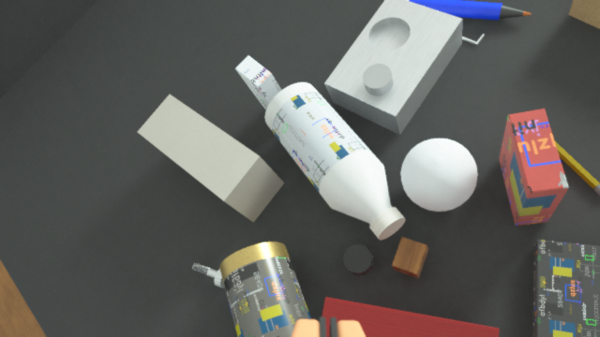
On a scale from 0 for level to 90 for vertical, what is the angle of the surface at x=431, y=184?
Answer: 38°
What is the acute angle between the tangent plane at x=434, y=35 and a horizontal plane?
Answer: 0°
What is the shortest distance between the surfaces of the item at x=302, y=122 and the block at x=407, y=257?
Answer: 0.8 centimetres
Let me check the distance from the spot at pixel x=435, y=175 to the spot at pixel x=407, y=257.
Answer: 8.0 centimetres
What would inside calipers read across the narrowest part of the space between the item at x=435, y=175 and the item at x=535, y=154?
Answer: 2.5 centimetres
